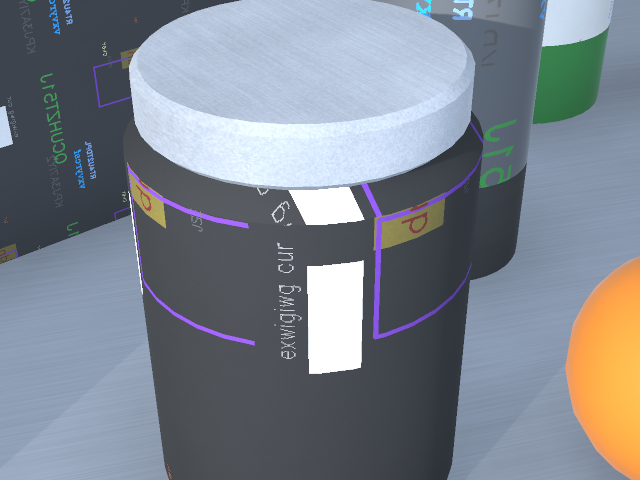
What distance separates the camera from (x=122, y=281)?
1.199 feet

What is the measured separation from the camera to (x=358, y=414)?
0.228 metres

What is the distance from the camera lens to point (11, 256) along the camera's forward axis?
37.6 centimetres

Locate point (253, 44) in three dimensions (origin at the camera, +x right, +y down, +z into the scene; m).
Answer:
(-0.015, -0.045, 0.225)

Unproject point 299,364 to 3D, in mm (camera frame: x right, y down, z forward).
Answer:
(-5, 28, 217)

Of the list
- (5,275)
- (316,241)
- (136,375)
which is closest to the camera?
(316,241)

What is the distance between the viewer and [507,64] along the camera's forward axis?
320mm

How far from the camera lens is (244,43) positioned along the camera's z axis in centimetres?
22.5

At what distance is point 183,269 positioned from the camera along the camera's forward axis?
214 millimetres

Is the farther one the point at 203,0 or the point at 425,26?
the point at 203,0

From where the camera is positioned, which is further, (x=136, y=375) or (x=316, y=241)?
(x=136, y=375)

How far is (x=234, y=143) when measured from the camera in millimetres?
193

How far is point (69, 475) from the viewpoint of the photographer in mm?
285

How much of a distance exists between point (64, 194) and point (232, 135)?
0.671 feet

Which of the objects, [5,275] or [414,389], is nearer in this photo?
[414,389]

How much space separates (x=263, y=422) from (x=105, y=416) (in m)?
0.095

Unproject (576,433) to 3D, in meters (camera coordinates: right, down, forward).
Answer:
(0.079, 0.059, 0.298)

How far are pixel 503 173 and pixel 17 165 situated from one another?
0.178 metres

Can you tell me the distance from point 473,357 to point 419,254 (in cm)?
12.6

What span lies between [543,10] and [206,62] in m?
0.150

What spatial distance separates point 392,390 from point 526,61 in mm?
145

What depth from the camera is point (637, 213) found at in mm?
404

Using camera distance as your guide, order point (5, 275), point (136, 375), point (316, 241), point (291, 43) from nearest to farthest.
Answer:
point (316, 241) < point (291, 43) < point (136, 375) < point (5, 275)
